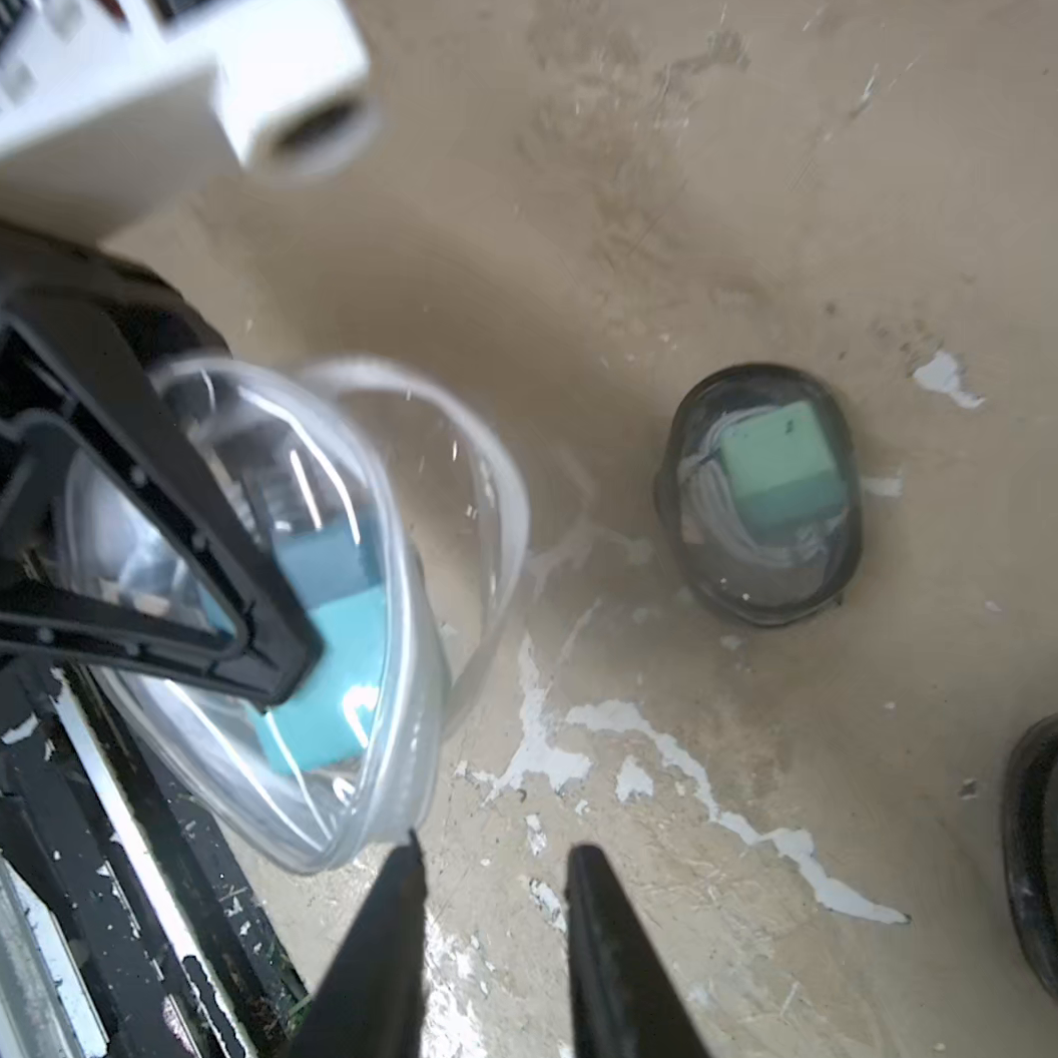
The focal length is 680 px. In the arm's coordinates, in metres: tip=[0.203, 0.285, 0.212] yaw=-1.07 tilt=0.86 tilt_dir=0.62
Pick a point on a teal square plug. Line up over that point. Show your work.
Teal square plug: at (336, 693)
Where the gripper would land: (563, 828)
Error right in the picture ~ -0.037 m
Error up in the picture ~ 0.030 m
Picture right, in the arm's axes = (cos(yaw), sin(yaw)) = (cos(-1.07), sin(-1.07)) = (0.480, -0.877)
Picture up, in the arm's axes = (-sin(yaw), cos(yaw)) = (0.877, 0.480)
Move = error right * picture right + error up * picture up = -0.037 * (0.480, -0.877) + 0.030 * (0.877, 0.480) = (0.009, 0.047) m
Goal = tip + move = (0.203, 0.285) + (0.009, 0.047) = (0.212, 0.332) m
Length of the move = sqrt(0.009**2 + 0.047**2) = 0.048 m
Lined up to begin with (within 0.02 m)? 0.048 >= 0.02, so no
